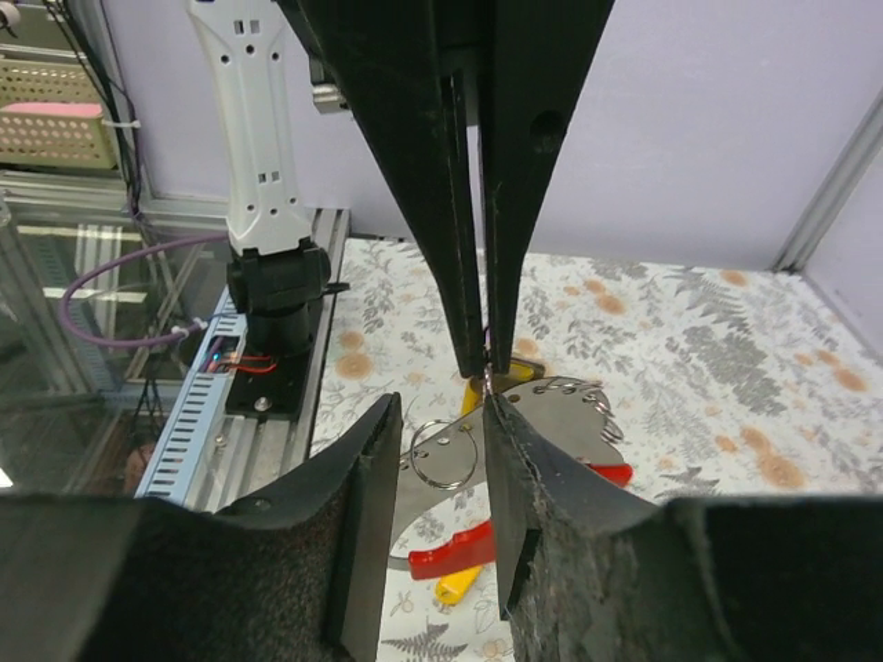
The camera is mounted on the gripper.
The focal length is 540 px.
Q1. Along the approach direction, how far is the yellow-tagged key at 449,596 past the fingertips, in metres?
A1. About 0.029 m, forward only.

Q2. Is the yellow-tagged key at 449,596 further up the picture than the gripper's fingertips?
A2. No.

